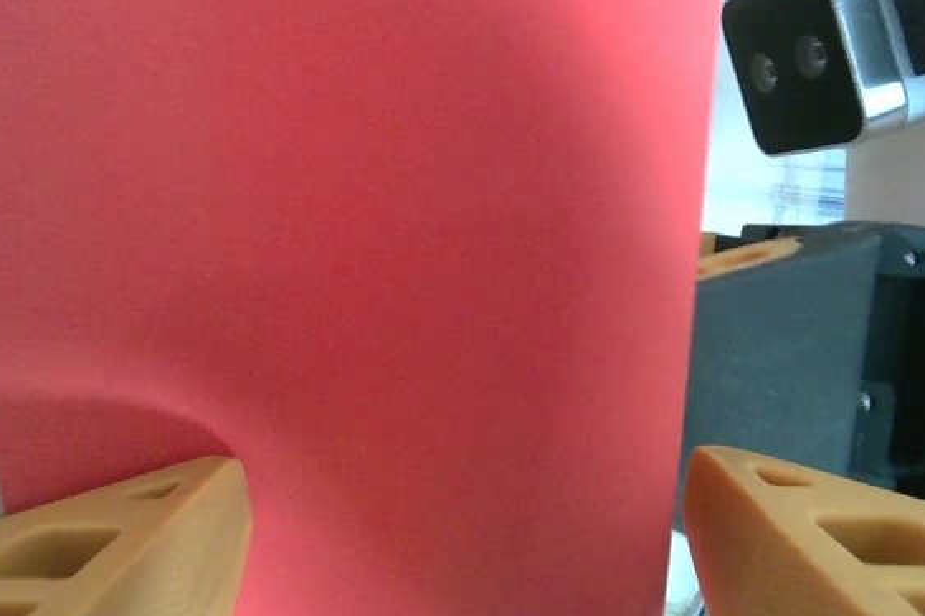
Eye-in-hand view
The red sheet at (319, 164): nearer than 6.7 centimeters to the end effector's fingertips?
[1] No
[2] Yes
[2]
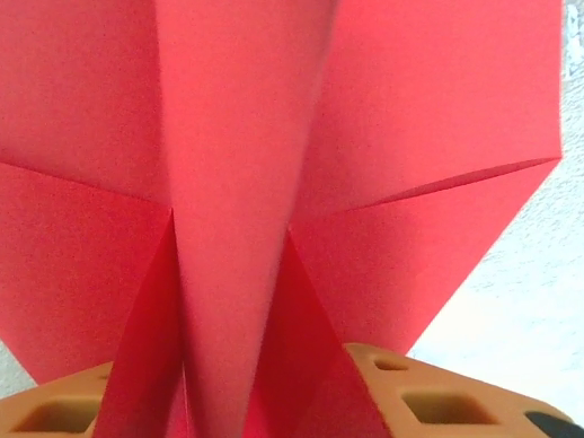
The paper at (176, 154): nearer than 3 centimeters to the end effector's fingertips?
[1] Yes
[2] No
[2]
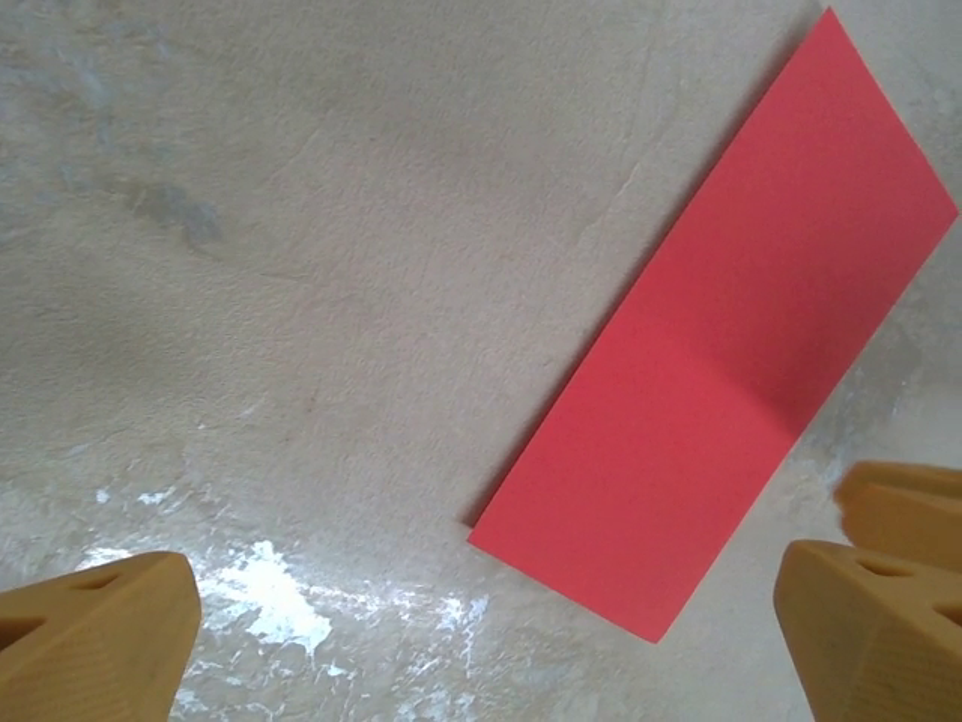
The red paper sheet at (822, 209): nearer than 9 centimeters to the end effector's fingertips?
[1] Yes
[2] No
[2]
